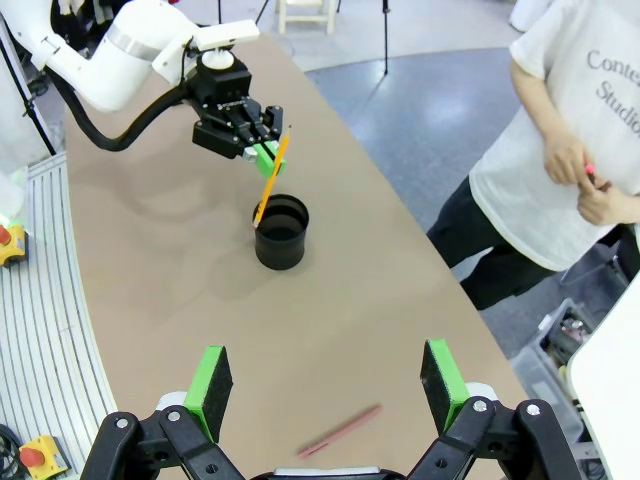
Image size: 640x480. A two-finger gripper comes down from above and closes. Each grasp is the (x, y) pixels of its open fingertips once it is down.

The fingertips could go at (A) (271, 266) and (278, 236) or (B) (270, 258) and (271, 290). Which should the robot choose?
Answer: A

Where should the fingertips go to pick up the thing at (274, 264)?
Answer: [[250, 243], [309, 249]]

